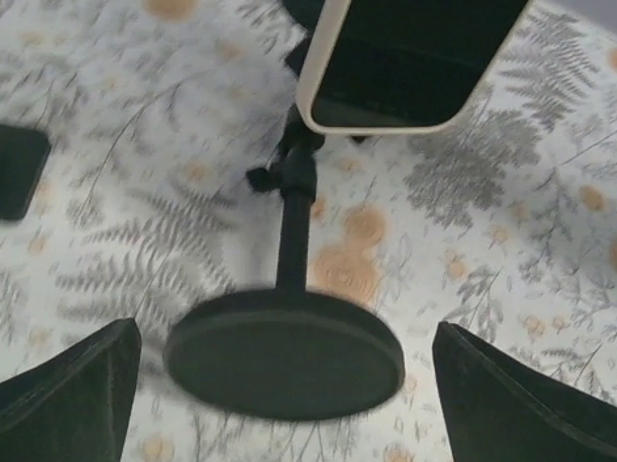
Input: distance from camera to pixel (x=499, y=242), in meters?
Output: Approx. 0.398 m
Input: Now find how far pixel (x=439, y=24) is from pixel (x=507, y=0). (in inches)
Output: Approx. 0.9 in
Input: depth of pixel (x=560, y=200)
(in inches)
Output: Approx. 16.9 in
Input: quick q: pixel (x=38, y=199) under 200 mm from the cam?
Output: Nope
